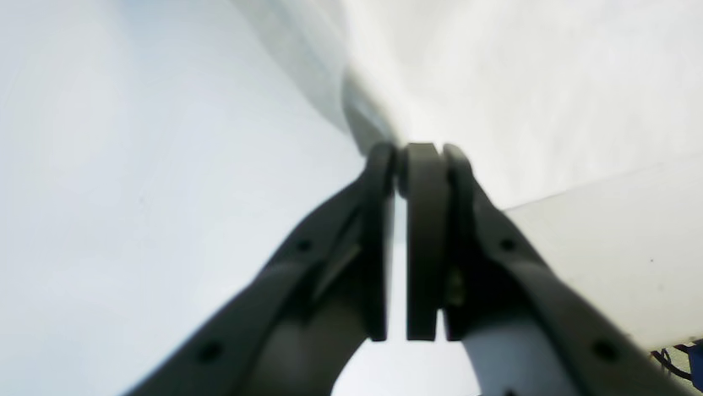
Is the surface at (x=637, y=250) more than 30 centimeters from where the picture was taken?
No
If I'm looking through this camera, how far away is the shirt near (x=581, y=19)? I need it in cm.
18.7 centimeters
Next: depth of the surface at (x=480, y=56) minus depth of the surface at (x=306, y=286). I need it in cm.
10.6 centimeters
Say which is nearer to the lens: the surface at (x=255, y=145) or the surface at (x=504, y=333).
The surface at (x=504, y=333)
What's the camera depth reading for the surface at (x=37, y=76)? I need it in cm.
19.6 centimeters
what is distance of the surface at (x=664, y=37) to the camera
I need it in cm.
18.5 centimeters
